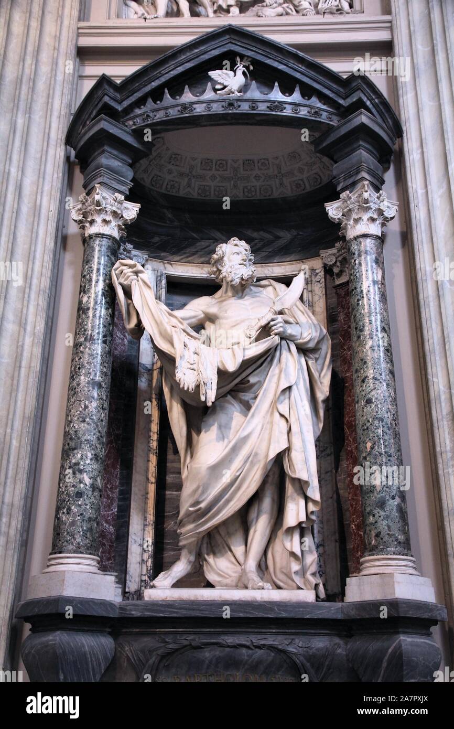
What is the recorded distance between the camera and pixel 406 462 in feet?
18.8

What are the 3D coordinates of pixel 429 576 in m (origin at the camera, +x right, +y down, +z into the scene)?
(1.37, 1.43, 5.38)

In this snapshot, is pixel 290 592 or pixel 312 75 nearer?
pixel 290 592

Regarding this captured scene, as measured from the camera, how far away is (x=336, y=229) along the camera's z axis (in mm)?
6738

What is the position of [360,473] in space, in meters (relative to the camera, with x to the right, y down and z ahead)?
(0.89, 0.72, 5.29)

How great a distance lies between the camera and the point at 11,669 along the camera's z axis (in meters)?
5.19

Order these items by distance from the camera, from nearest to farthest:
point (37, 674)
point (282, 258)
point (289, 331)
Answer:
point (37, 674) → point (289, 331) → point (282, 258)

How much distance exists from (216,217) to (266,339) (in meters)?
1.86

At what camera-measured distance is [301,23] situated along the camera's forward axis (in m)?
6.89

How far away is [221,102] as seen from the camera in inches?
243

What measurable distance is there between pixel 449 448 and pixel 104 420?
7.77ft

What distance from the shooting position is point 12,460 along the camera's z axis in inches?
217

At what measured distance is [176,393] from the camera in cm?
575

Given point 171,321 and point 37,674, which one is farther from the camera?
point 171,321

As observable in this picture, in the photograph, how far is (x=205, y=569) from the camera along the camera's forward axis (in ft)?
18.2

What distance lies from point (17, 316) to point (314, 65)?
2.95 meters

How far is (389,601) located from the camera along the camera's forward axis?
15.3 feet

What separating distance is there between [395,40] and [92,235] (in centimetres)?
311

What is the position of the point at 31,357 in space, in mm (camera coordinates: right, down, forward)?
(-1427, -48, 5812)

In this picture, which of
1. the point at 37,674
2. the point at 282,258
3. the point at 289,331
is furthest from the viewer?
the point at 282,258

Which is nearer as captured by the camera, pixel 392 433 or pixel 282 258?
pixel 392 433

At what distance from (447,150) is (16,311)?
3.47 meters
